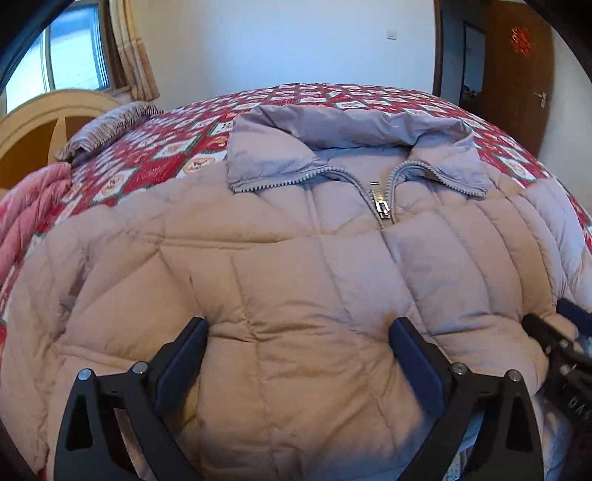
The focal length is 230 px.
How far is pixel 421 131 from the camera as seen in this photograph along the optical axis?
0.662 ft

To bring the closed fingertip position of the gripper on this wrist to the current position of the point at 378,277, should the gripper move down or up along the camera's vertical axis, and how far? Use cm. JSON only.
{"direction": "up", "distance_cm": 2.3}

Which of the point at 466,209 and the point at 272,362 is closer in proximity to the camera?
the point at 272,362

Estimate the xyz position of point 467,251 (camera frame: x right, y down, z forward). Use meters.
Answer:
(0.104, -0.003, 0.112)

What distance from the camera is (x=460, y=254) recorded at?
11.1 centimetres

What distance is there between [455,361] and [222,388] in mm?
101

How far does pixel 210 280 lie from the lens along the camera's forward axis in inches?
4.43

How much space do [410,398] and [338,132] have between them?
9.10 inches

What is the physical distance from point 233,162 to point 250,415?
0.613 ft

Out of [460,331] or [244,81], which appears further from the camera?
[244,81]

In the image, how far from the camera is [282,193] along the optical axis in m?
0.180

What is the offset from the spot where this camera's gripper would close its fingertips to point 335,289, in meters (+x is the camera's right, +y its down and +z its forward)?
(0.017, -0.019, -0.027)

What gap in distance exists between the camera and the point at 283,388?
7.8 cm

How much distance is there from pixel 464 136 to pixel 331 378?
11.13 inches

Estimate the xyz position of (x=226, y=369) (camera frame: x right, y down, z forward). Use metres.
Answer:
(-0.031, 0.048, 0.085)

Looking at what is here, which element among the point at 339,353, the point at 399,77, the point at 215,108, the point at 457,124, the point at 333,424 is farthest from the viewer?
the point at 399,77

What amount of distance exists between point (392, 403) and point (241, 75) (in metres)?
2.089

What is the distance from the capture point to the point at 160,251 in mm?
128

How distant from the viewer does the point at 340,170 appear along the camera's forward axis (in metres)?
0.184

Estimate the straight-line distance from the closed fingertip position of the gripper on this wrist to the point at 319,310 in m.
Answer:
0.036

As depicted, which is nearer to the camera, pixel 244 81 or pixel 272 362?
pixel 272 362

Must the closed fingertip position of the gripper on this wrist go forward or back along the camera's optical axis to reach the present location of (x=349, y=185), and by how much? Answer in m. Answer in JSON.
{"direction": "forward", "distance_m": 0.052}

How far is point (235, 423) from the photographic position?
0.068 m

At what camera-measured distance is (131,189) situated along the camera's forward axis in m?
0.277

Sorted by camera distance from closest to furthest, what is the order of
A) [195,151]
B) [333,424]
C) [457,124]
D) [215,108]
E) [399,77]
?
[333,424], [457,124], [195,151], [215,108], [399,77]

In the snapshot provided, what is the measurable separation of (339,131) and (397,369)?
0.712 ft

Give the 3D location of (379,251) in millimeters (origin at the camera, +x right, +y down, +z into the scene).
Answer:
(46, -2, 124)
